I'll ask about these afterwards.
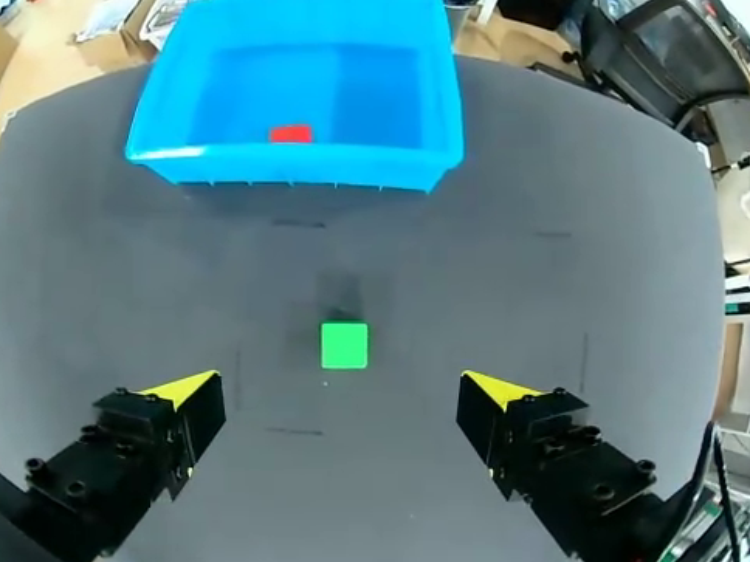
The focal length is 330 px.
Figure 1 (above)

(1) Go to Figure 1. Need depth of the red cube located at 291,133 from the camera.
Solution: Its depth is about 21.6 centimetres.
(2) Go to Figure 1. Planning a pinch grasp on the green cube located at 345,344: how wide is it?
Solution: Approximately 2.9 centimetres.
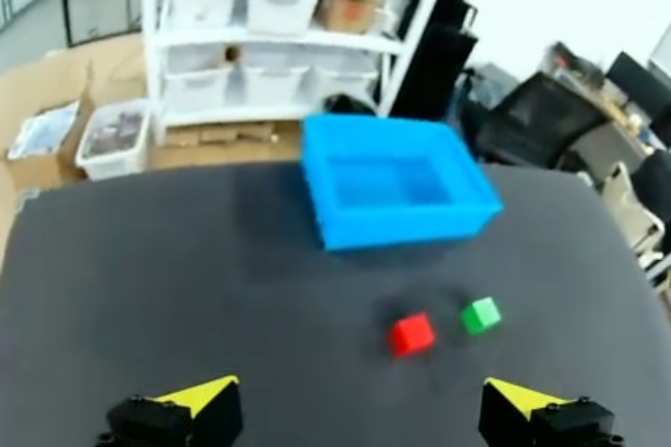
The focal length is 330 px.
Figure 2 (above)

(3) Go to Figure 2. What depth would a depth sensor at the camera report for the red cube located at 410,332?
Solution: Close to 31.4 centimetres.
